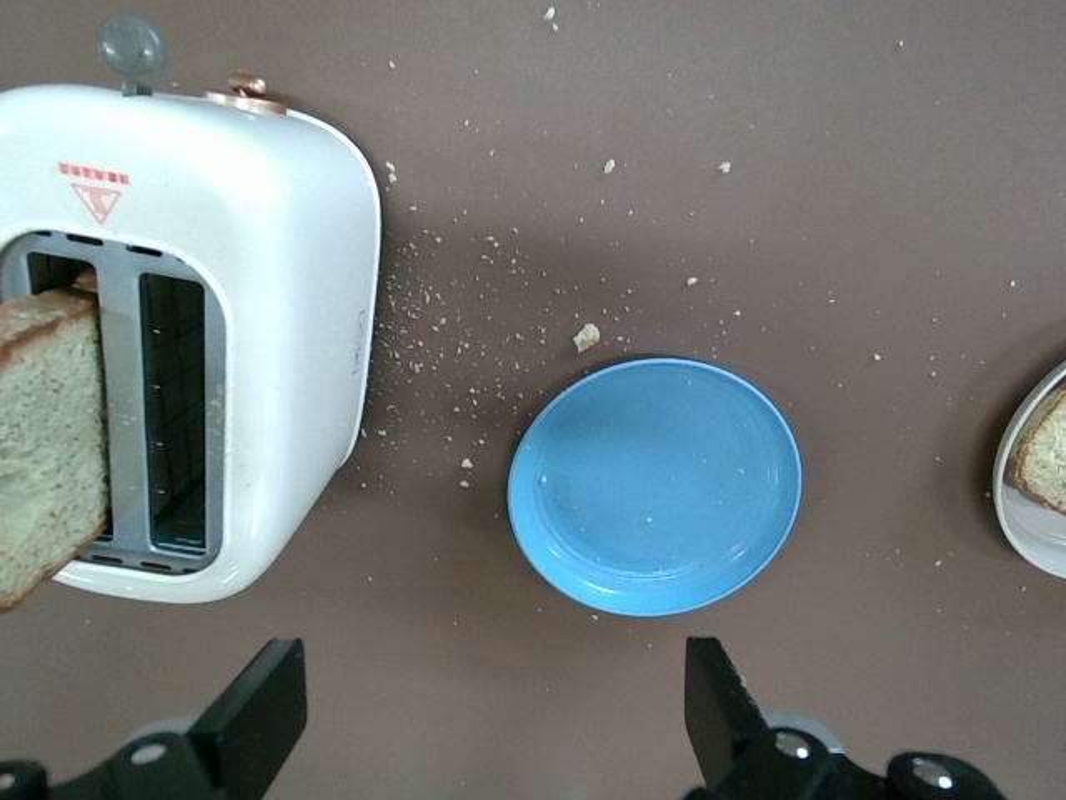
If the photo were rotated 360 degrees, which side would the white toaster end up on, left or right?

left

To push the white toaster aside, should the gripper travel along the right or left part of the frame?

left

